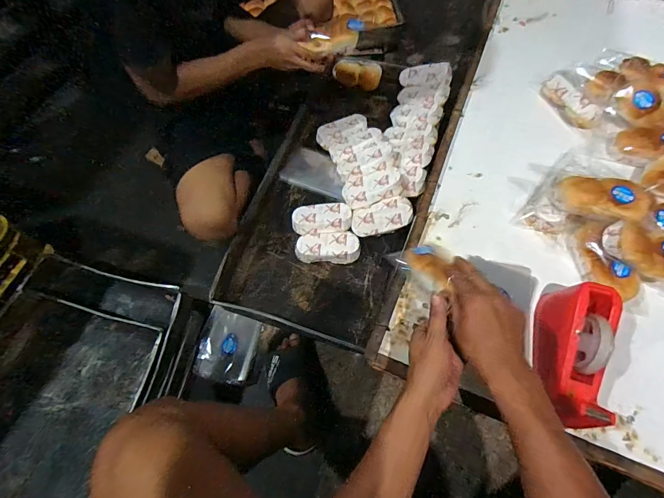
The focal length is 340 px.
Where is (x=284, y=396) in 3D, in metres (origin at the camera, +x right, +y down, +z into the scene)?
(-0.106, 0.328, 0.754)

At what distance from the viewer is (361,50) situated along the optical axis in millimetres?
1218

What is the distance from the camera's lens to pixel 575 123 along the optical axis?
73.2cm

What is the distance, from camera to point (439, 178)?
0.701 m

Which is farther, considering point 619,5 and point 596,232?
point 619,5

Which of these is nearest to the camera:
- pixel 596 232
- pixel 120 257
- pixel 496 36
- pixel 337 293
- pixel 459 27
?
pixel 596 232

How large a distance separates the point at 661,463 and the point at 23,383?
114.8 cm

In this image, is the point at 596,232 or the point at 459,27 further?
the point at 459,27

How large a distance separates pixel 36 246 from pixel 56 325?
0.621 ft

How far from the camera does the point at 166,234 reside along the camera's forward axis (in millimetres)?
1078

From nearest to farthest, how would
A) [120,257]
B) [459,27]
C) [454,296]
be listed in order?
[454,296], [120,257], [459,27]

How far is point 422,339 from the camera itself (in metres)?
0.421

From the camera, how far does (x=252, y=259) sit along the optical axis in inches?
30.97

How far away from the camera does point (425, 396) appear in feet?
1.250

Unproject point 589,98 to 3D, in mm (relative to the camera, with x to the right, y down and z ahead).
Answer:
(538, -315, 711)

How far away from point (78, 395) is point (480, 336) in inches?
29.29

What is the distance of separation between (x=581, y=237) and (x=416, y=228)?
11.21 inches

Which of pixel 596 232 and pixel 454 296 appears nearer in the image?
pixel 454 296

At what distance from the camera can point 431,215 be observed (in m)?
0.668

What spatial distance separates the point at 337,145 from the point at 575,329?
629 mm

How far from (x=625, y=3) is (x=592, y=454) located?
1127mm

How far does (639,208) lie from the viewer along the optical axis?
0.563 metres

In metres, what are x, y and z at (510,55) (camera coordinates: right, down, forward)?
(0.464, -0.503, 0.881)
